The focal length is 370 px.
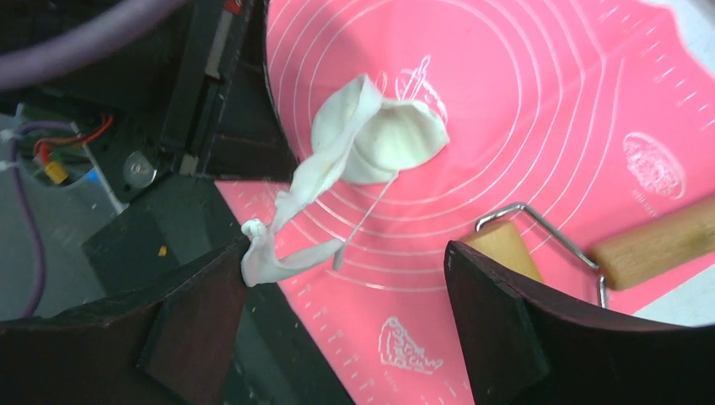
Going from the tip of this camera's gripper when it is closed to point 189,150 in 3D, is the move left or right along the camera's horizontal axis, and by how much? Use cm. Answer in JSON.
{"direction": "left", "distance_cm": 7.3}

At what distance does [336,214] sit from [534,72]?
163mm

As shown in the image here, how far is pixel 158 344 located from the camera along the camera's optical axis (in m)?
0.08

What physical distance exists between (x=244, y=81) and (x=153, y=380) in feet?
0.49

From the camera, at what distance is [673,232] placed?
0.646 ft

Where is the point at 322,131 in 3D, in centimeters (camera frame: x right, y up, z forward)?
(-2.3, 5.1, 26.3)

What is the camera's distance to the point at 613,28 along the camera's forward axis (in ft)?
0.75

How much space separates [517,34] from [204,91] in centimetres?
20.2

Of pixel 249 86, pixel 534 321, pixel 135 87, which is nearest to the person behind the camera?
pixel 534 321

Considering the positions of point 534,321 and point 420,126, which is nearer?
point 534,321

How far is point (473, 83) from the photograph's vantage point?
0.25 m

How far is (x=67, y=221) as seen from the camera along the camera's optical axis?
309mm

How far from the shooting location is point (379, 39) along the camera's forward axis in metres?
0.26

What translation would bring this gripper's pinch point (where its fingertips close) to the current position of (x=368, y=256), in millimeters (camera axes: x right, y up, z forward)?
(13, -20, 107)

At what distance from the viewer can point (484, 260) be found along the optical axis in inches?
4.61

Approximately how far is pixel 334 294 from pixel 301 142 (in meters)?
0.11

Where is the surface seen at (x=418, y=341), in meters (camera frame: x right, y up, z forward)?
(0.043, -0.094, 0.247)

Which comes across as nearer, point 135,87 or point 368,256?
point 135,87

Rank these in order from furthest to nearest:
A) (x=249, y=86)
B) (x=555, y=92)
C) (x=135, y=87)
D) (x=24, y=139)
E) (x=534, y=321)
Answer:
1. (x=24, y=139)
2. (x=555, y=92)
3. (x=249, y=86)
4. (x=135, y=87)
5. (x=534, y=321)

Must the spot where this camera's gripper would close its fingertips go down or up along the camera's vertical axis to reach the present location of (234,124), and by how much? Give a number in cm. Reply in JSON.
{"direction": "up", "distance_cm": 6.0}

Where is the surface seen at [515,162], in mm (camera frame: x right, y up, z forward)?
(105, 26, 239)

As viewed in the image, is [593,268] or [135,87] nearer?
[135,87]

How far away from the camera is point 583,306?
8.1cm

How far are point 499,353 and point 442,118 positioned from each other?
183 mm

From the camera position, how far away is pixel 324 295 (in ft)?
0.86

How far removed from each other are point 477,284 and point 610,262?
5.48 inches

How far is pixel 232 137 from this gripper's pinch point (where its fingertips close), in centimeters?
9.5
